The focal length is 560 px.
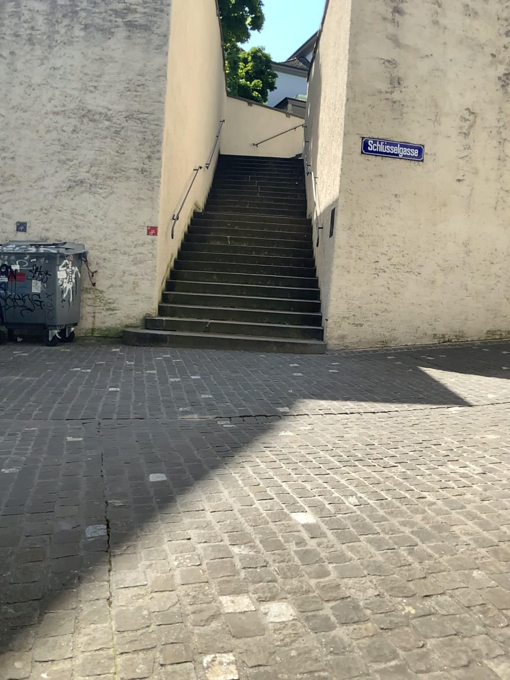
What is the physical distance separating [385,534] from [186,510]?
83 cm

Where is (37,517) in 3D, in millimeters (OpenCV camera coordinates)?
(-880, 724, 2268)

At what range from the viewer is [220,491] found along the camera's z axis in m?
2.64

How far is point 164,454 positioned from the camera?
10.5 feet

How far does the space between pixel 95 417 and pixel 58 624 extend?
250 cm

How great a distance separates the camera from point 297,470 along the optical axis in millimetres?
2998

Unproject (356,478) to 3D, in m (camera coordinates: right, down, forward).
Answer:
(0.51, 0.72, 2.90)

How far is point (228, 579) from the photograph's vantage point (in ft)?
6.14

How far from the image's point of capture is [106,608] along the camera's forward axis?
1674 mm

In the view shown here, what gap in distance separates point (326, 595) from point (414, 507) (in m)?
0.88

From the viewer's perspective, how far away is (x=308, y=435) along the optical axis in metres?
3.71

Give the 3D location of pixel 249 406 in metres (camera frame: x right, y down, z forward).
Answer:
(-0.05, 0.55, 4.55)

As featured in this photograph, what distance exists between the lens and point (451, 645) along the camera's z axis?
1.61m

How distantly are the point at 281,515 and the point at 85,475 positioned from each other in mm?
1026

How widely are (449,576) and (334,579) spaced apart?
41cm

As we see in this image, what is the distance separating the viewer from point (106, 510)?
236 centimetres

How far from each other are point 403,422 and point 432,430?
272 mm

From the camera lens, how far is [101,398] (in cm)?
461
